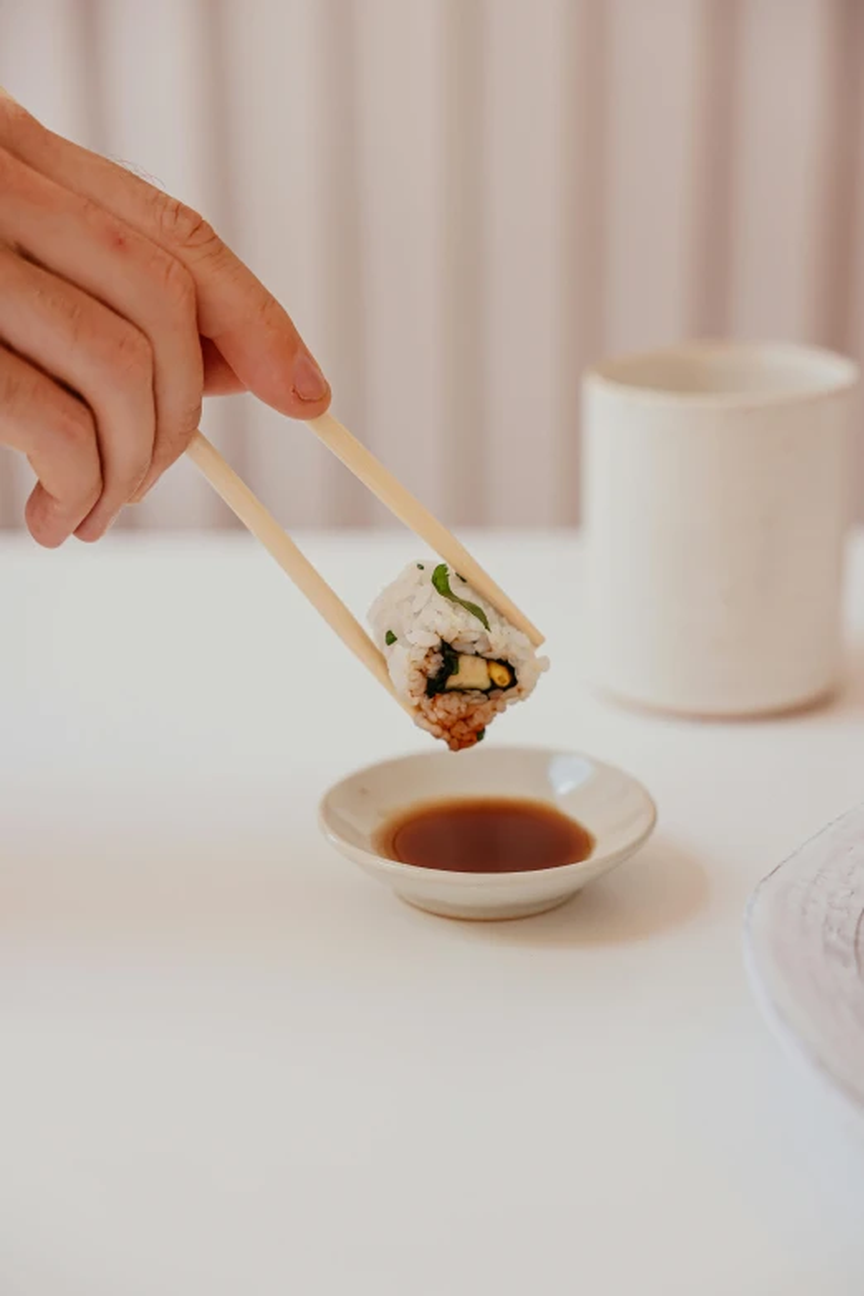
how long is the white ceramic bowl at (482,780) 8.2 cm.
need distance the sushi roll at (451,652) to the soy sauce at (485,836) 5.1 cm.
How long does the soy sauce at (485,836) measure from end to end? 5.2 cm.
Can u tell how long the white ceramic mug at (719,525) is 10.5 cm.
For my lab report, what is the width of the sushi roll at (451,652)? 3.0 cm.
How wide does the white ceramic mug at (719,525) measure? 7.4 cm.
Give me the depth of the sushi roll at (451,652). 54.2 cm.
